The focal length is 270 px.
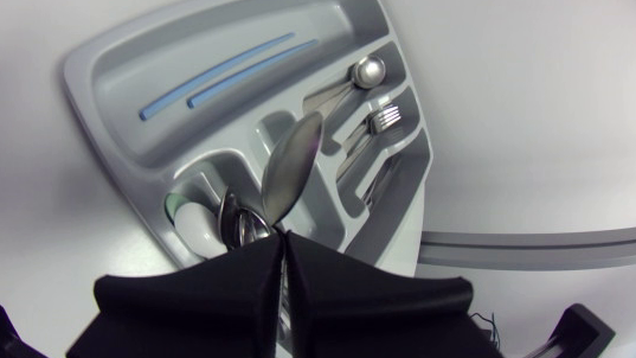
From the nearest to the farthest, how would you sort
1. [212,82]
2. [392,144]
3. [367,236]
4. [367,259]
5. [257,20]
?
[212,82], [257,20], [367,259], [367,236], [392,144]

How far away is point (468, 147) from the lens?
1.943ft

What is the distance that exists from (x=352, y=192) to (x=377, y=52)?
0.203 metres

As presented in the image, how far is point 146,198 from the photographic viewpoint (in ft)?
0.387

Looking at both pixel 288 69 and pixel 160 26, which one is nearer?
pixel 160 26

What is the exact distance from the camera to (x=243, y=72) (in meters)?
0.200

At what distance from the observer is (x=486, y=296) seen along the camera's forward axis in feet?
2.730

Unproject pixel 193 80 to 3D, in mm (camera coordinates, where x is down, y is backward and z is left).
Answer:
(-70, -167, 87)

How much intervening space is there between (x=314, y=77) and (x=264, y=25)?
8.3cm

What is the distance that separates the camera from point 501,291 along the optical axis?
773 millimetres

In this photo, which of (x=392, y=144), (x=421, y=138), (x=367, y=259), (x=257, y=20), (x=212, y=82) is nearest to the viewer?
(x=212, y=82)

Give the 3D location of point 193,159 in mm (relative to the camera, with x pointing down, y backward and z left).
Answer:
(-10, -135, 67)

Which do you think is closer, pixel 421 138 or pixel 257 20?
pixel 257 20

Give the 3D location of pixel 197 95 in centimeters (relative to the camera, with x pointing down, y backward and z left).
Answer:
(-5.8, -16.8, 8.4)

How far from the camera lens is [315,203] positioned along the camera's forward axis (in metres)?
0.226

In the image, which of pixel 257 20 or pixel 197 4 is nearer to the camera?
pixel 197 4

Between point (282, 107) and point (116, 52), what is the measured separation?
113 millimetres

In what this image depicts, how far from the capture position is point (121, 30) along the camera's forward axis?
0.321ft

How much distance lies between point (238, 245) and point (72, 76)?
0.474ft

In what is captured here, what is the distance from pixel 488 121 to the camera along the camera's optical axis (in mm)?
522

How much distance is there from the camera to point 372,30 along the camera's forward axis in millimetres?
319

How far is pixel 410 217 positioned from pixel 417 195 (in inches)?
5.37

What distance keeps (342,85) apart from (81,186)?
0.282m
